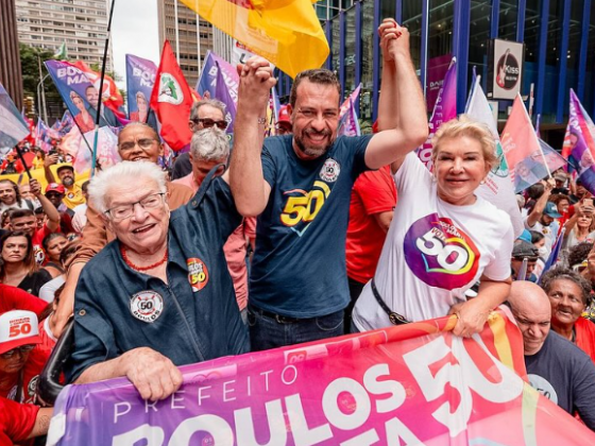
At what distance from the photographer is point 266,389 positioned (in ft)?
5.19

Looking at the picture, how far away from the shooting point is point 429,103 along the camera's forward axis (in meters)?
21.7

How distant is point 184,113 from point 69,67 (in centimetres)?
274

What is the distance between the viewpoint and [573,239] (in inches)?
221

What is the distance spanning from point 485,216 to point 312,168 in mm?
761

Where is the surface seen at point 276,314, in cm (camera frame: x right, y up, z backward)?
(-9, -41, -205)

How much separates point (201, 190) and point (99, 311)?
0.57 m

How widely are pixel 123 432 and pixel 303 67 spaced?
2.29 metres

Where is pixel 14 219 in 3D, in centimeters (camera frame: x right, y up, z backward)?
(-298, 4, -489)

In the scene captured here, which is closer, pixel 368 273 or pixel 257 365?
pixel 257 365

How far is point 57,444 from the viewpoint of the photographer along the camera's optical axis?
1.33 m

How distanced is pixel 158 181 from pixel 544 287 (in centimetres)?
272

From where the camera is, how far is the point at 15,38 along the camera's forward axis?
28793 mm

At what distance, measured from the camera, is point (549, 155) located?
682cm

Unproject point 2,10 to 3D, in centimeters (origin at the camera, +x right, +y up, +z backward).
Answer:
(-1686, 1219, -2659)

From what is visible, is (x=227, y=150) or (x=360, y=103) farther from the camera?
(x=360, y=103)

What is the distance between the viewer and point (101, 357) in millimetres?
1484

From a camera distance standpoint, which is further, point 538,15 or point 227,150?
point 538,15

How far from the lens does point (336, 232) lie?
201 cm

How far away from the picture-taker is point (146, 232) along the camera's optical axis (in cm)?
163

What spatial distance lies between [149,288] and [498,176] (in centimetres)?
318

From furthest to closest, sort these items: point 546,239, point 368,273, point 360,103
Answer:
point 360,103 > point 546,239 > point 368,273

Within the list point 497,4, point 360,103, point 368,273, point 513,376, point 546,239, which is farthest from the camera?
point 360,103
